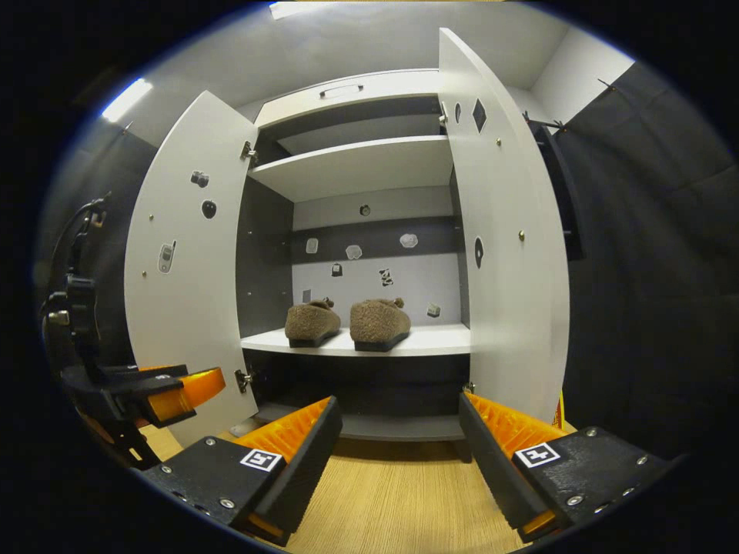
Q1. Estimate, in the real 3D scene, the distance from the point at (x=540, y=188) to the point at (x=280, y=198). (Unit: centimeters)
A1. 72.8

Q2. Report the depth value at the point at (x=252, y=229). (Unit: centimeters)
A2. 57.2

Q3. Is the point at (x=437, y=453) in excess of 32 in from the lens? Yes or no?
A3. No

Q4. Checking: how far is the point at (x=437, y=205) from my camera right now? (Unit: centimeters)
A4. 68.6

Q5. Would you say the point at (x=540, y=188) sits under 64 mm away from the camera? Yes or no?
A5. No

